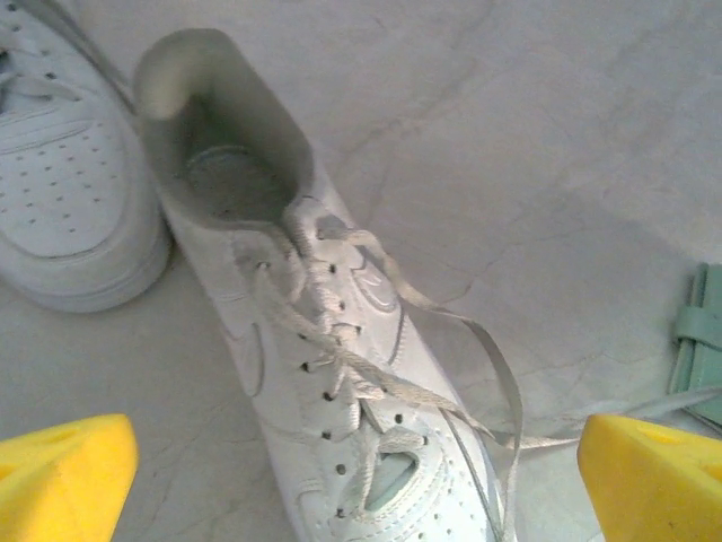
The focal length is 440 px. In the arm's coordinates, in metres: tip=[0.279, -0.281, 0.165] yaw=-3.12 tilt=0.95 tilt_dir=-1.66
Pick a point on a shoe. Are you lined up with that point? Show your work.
Shoe: pixel (84, 236)
Going straight down, the gripper lands at: (327, 467)
Gap right in the image ≈ -0.114 m
Gap up in the image ≈ 0.098 m
Image right, in the arm's axes = (cos(yaw), sin(yaw)) = (cos(-3.12), sin(-3.12)) = (-1.000, -0.022)
Image up, in the arm's axes = (-sin(yaw), cos(yaw)) = (0.022, -1.000)
Move = gap right · image right + gap up · image up = -0.114 · (-1.000, -0.022) + 0.098 · (0.022, -1.000) = (0.116, -0.095) m
New position = tip + move = (0.279, -0.281) + (0.116, -0.095) = (0.395, -0.376) m
Distance to move = √(0.116² + (-0.095)²) = 0.150 m
Lined up (within 0.02 m)? 0.150 ≥ 0.02, so no
